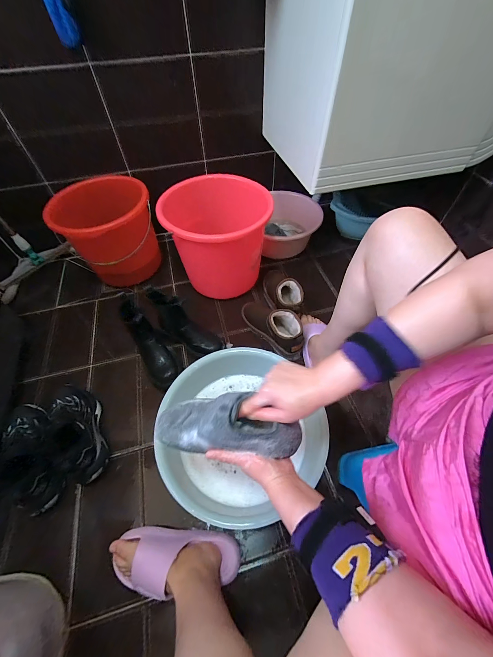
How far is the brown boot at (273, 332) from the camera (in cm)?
87.6
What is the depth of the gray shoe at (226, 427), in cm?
41.5
